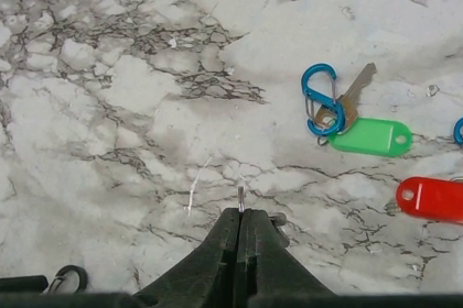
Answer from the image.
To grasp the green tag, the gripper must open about 2.1 centimetres.
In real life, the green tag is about 3.9 centimetres long.
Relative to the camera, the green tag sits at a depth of 25.4 centimetres.
